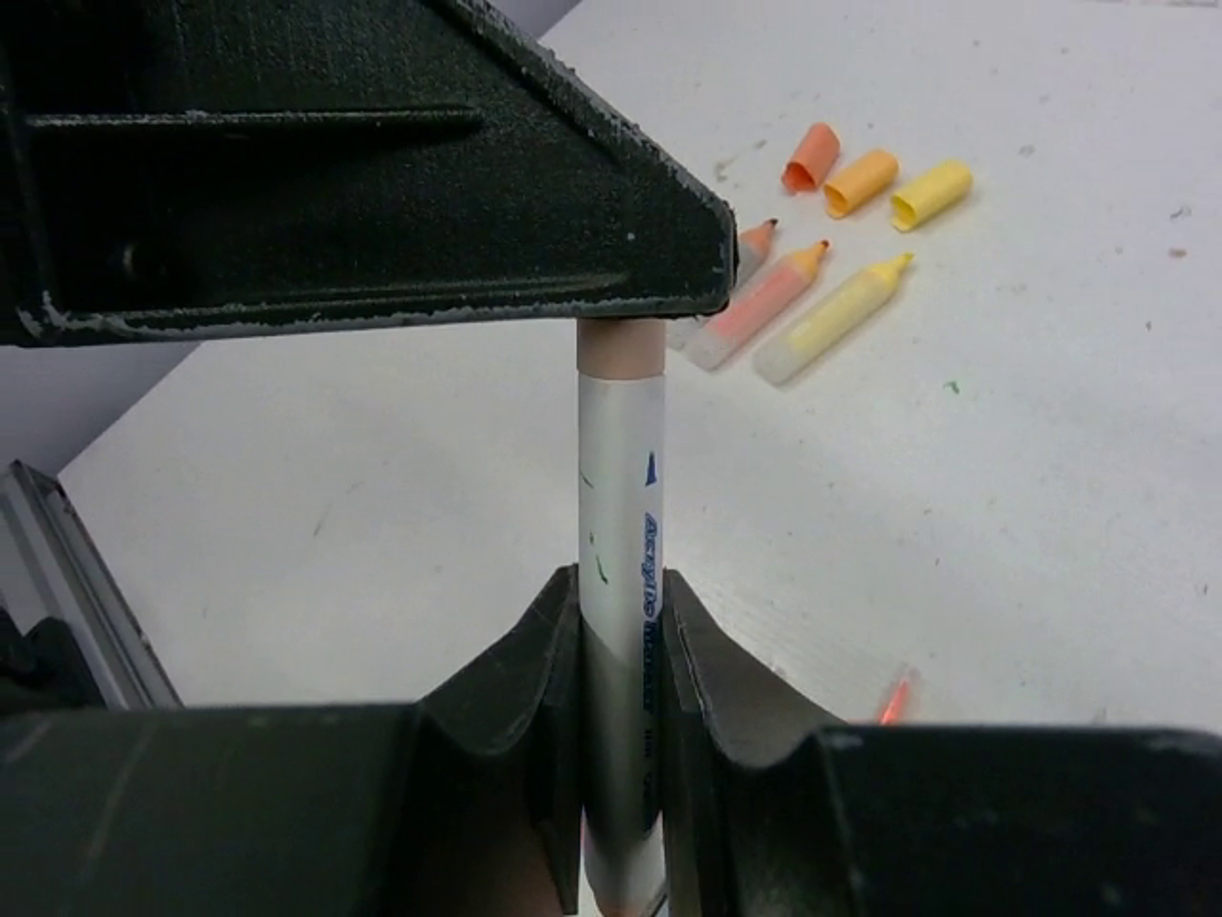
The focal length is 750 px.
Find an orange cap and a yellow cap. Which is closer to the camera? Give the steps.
Orange cap: at (808, 167), depth ≈ 44.9 cm
Yellow cap: at (944, 186), depth ≈ 40.6 cm
Compare the depths: 40.6 < 44.9
Answer: yellow cap
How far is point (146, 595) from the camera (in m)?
0.469
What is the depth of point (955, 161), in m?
0.412
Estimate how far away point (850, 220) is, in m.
0.437
